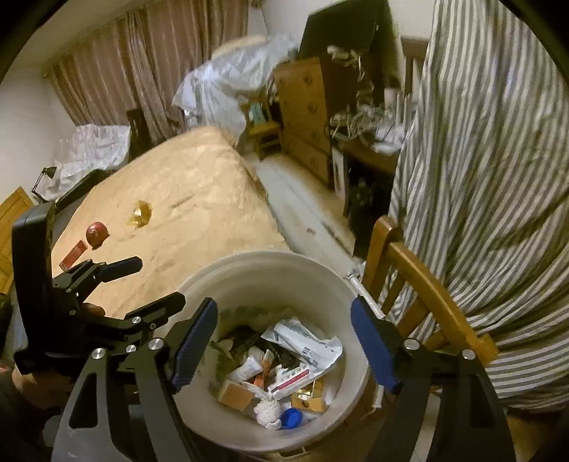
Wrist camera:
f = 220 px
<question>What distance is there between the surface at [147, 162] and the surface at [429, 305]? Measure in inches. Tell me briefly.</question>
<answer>Around 53.1 inches, point to point.</answer>
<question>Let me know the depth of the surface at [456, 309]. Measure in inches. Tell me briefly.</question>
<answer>Roughly 7.6 inches from the viewpoint.</answer>
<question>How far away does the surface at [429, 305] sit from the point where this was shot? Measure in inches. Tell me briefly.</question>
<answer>Estimated at 9.1 inches.</answer>
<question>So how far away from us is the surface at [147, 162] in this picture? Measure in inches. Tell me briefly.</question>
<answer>Somewhere near 39.8 inches.</answer>
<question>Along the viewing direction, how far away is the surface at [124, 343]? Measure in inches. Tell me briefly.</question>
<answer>Maybe 4.0 inches.</answer>
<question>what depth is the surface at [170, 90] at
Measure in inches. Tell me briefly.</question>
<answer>Somewhere near 72.4 inches.</answer>
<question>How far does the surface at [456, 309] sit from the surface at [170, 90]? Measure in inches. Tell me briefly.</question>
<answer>Around 114.5 inches.</answer>
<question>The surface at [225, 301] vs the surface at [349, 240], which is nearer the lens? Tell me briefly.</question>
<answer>That would be the surface at [225, 301].</answer>
